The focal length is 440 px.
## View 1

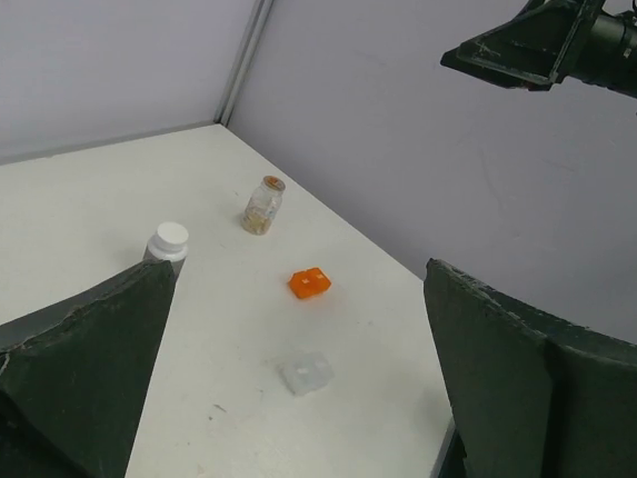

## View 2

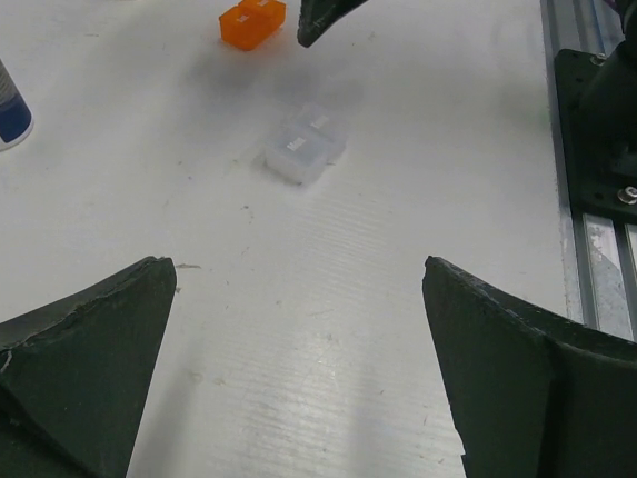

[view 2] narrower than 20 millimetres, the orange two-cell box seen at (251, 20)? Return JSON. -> {"estimate": false}
